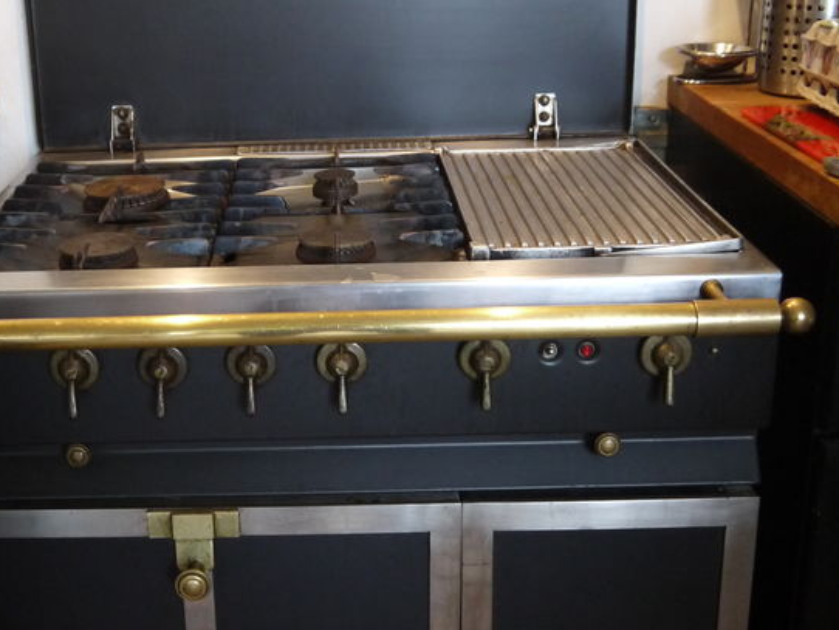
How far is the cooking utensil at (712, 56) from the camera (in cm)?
184.7
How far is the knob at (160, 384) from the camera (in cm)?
120.8
